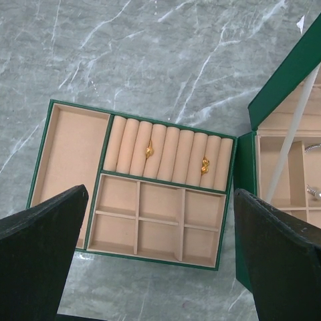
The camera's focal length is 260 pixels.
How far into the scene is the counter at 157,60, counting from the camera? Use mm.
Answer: About 326 mm
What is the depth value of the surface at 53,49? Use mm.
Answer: About 315 mm
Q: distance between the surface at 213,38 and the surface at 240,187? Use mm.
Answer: About 194 mm
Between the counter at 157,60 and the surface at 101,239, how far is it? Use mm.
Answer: About 225 mm
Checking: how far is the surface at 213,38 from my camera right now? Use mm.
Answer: About 337 mm
